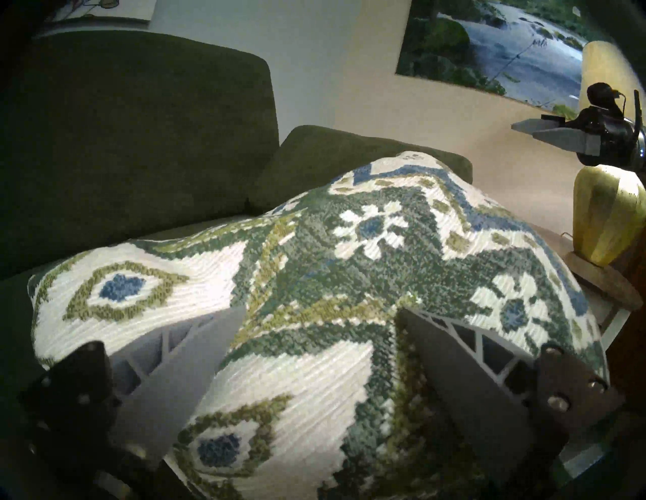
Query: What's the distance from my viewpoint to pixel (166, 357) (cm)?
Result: Approximately 6.4 centimetres.
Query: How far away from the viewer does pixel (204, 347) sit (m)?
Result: That's 0.079 metres.
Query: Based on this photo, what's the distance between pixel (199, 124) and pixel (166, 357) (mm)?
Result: 577 millimetres or so.
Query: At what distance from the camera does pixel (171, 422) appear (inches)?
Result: It's about 2.4 inches away.
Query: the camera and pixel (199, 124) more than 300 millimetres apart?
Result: yes
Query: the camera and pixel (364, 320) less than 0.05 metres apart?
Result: no
